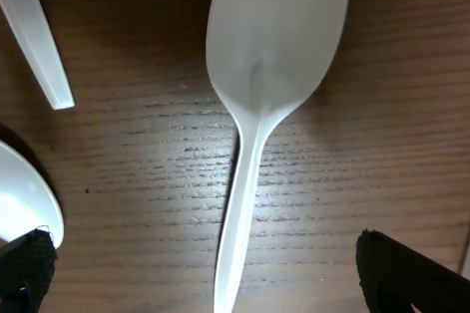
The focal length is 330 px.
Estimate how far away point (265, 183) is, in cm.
12.4
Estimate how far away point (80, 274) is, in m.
0.143
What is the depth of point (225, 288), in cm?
14.8
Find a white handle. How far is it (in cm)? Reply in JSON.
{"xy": [234, 241], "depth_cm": 13.5}
